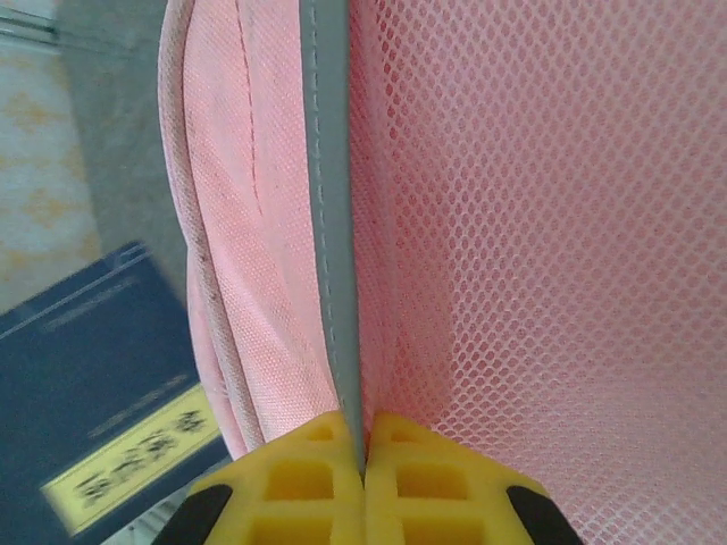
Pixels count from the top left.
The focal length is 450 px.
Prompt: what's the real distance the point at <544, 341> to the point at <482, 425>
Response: That's roughly 2.5 centimeters.

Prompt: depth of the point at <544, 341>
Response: Approximately 9.8 centimeters.

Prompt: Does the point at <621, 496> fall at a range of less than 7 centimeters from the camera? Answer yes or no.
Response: no

